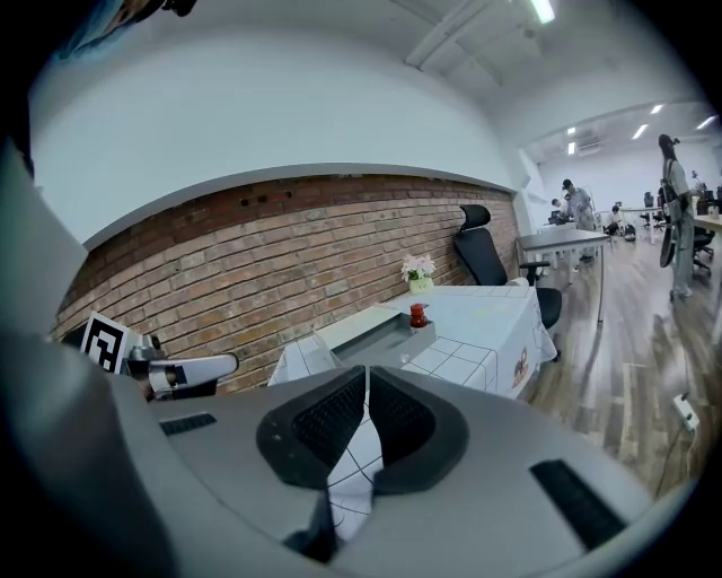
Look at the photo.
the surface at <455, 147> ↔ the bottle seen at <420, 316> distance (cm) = 148
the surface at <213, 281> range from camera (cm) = 55
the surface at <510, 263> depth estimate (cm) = 176
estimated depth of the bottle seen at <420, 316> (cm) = 40
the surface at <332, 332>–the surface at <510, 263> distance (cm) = 237
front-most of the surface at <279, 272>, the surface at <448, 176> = surface at <279, 272>
